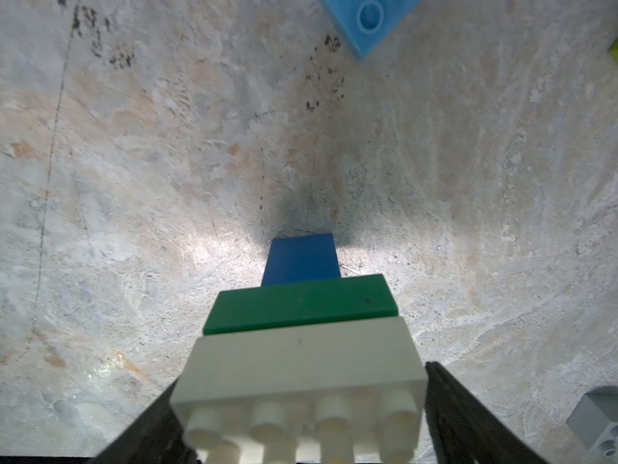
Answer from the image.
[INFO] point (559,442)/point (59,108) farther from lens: point (559,442)
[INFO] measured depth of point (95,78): 10.6 centimeters
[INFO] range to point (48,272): 14.0 centimeters
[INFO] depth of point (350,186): 12.6 centimeters
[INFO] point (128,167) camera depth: 12.0 centimeters
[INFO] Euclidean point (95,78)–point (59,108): 2.1 centimeters
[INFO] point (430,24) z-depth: 10.1 centimeters
